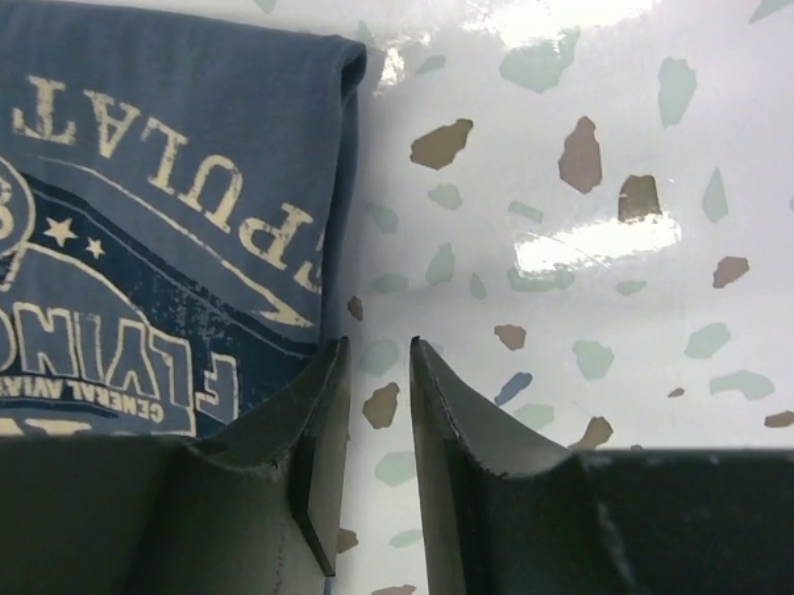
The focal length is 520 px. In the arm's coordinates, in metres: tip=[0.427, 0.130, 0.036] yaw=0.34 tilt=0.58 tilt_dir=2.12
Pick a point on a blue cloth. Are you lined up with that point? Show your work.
Blue cloth: pixel (152, 162)
Going straight down, the gripper lands at: (389, 320)
Error right in the picture ≈ -0.061 m
Error up in the picture ≈ 0.053 m
Picture right, in the arm's axes = (cos(yaw), sin(yaw)) = (cos(0.34), sin(0.34)) = (0.943, 0.333)
Picture up, in the arm's axes = (-sin(yaw), cos(yaw)) = (-0.333, 0.943)
Move = error right × picture right + error up × picture up = -0.061 × (0.943, 0.333) + 0.053 × (-0.333, 0.943) = (-0.075, 0.030) m
New position = tip + move = (0.427, 0.130) + (-0.075, 0.030) = (0.352, 0.160) m
Distance to move = √((-0.075)² + 0.030²) = 0.081 m
Lined up (within 0.02 m)? 0.081 ≥ 0.02, so no
